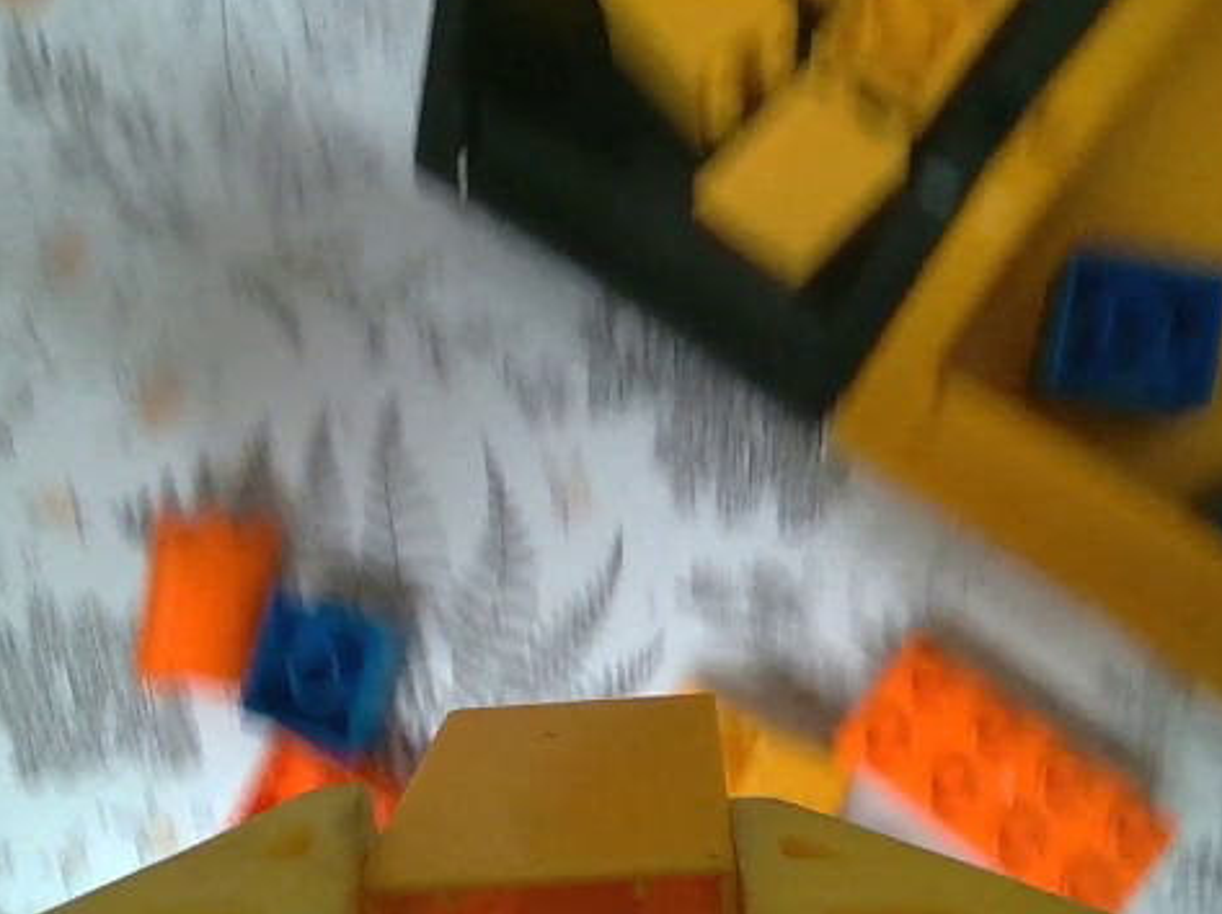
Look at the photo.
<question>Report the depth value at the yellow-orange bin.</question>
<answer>0.238 m</answer>
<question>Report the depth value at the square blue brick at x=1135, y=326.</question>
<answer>0.215 m</answer>
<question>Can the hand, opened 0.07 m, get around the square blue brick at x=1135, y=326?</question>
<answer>yes</answer>
